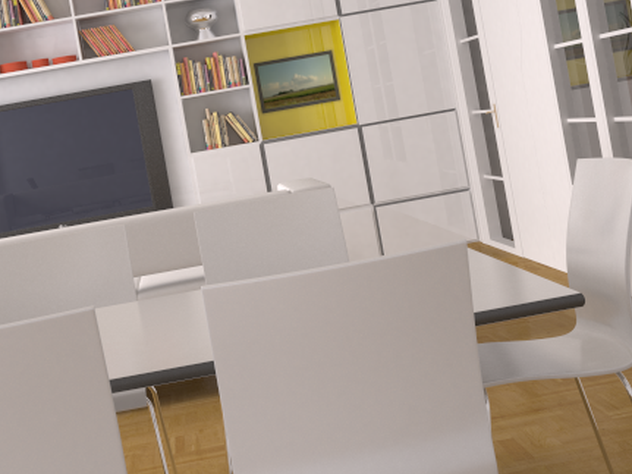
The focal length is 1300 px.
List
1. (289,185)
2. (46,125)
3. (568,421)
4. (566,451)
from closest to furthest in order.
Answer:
(566,451)
(568,421)
(289,185)
(46,125)

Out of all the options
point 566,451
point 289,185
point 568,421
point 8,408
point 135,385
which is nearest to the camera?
point 8,408

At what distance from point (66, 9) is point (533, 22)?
3903 mm

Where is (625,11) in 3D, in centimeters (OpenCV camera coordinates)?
(143, -104, 602)

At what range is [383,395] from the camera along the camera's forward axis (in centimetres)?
237

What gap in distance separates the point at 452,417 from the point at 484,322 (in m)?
0.40

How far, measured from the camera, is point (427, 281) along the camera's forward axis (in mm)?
2307

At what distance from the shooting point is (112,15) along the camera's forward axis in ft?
31.6

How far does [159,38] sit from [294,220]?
225 inches

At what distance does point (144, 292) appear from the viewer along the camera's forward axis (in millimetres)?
5808

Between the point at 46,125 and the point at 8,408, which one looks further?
the point at 46,125

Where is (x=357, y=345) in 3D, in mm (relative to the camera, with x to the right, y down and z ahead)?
(71, 189, 2323)

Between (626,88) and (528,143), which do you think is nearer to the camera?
(626,88)

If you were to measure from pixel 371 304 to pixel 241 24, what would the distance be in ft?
24.4

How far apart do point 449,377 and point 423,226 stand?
292 inches

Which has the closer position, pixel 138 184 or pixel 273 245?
pixel 273 245

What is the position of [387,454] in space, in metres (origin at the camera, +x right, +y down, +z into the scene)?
(0.13, 0.38, 2.38)

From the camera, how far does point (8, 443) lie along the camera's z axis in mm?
2291

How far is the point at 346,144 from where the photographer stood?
31.7ft

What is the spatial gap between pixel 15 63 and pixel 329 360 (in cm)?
758

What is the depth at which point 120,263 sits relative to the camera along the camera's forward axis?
4.24m

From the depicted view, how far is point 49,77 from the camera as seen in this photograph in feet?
31.8

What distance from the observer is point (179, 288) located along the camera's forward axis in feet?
19.1
